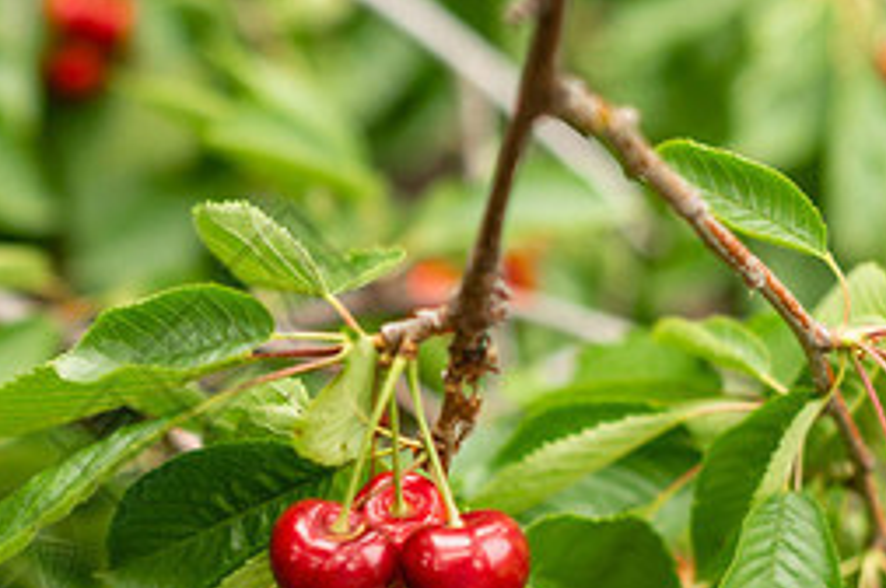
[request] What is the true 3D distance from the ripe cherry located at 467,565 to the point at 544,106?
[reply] 8.7 centimetres
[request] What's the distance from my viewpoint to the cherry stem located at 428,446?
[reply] 43.6 centimetres
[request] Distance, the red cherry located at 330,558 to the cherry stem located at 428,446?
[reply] 3.1 centimetres
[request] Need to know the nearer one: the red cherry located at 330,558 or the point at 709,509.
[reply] the red cherry located at 330,558
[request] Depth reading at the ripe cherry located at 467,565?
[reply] 42.5 centimetres
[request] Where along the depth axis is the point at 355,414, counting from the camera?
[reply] 43.0 centimetres
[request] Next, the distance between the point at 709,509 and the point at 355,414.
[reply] 10.8 centimetres
